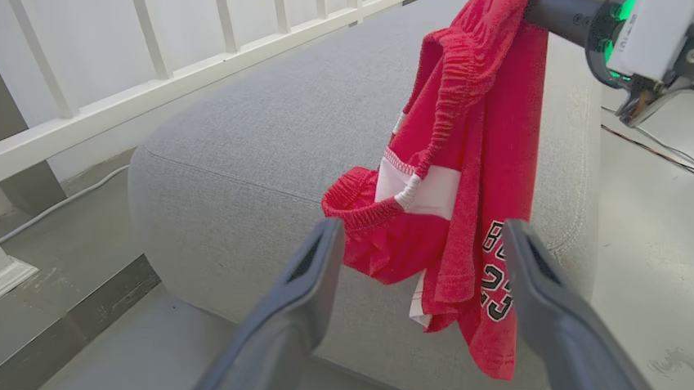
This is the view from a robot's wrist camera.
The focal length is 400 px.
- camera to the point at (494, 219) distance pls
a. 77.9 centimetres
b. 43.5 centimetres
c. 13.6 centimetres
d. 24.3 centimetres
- d
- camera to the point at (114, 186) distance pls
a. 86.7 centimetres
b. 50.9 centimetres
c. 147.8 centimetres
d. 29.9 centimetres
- a
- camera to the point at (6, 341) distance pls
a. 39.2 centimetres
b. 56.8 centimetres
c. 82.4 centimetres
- b
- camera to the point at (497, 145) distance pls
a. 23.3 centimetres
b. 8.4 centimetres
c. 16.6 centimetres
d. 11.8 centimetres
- a
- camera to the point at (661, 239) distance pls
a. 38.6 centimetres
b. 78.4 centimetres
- b
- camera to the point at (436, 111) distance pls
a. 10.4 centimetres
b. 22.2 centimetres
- b
